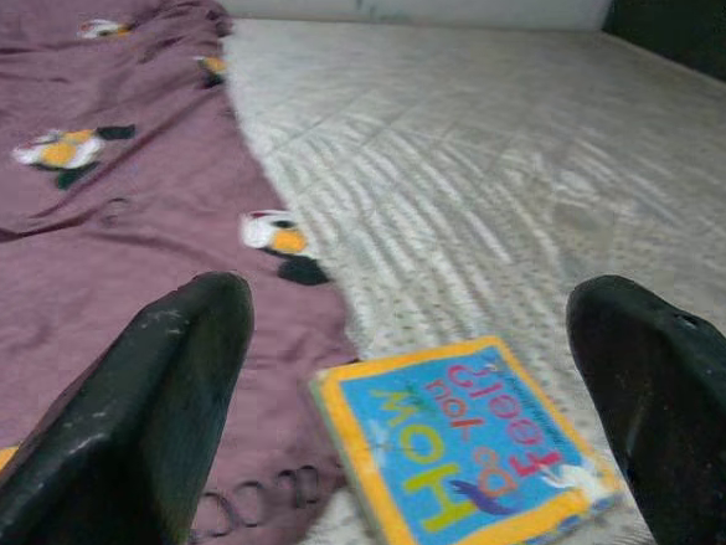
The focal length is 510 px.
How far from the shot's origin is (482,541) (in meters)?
0.307

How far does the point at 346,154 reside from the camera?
0.730 m

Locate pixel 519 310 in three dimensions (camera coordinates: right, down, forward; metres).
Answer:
(0.158, 0.039, 0.503)

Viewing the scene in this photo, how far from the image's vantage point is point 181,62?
0.827 m

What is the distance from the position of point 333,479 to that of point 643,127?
0.949m

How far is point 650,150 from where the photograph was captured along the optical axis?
2.846 feet

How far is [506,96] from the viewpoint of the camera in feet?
3.307

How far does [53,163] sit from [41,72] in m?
0.272

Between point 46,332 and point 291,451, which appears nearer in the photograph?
point 291,451

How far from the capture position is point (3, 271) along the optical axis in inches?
17.74

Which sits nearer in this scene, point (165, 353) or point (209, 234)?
point (165, 353)

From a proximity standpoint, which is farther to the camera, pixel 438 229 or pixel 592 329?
pixel 438 229

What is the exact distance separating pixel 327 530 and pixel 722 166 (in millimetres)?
906

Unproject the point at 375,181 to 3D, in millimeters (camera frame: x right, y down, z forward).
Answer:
(17, -122, 677)

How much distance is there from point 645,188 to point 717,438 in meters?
0.803

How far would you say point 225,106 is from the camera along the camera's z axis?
2.516ft

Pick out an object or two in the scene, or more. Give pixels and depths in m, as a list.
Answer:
- purple blanket [114,245]: 0.489 m
- book [470,451]: 0.360 m

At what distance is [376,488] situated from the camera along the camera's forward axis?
0.320 m
